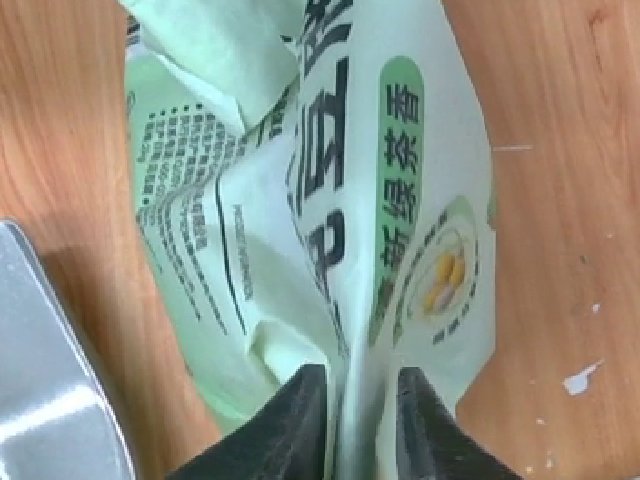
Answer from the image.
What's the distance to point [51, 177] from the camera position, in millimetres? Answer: Roughly 297 millimetres.
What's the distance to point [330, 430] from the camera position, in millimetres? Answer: Roughly 132 millimetres.
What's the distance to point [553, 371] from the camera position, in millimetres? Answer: Roughly 256 millimetres.
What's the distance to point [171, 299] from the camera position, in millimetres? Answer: Roughly 195 millimetres.
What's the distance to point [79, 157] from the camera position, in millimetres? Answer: Roughly 297 millimetres.
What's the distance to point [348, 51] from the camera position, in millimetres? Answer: Roughly 139 millimetres.
